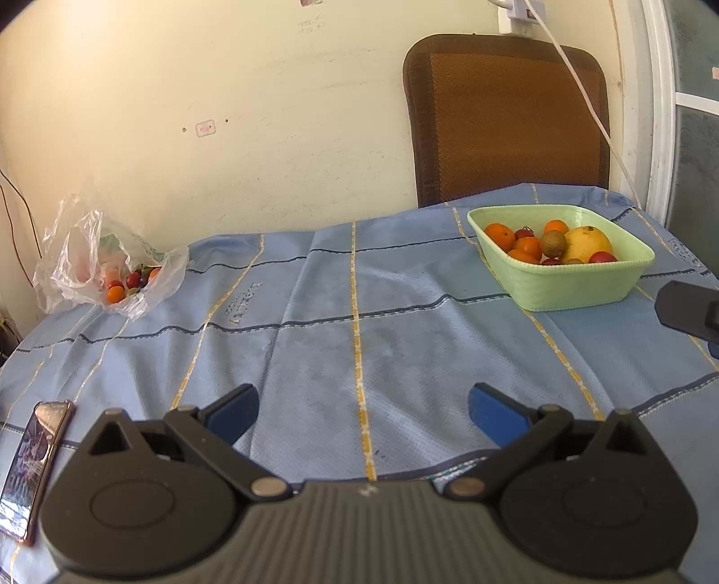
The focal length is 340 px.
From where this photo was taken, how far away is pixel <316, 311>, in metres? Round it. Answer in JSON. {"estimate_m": 0.32}
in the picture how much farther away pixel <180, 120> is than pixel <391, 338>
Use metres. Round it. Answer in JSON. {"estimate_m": 0.14}
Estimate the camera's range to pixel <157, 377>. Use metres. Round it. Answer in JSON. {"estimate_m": 0.26}
